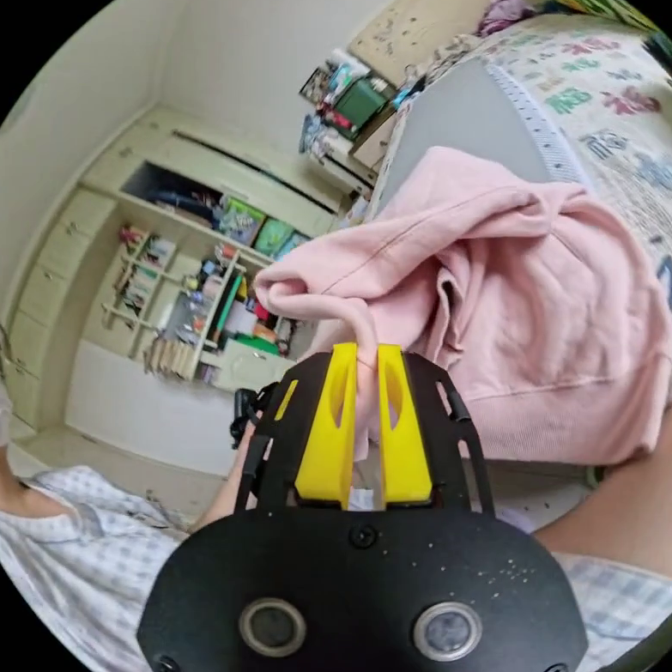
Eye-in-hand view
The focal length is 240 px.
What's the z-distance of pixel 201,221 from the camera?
About 6.2 ft.
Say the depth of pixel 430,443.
It's about 0.2 ft away.
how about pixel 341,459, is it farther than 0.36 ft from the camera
Nope.
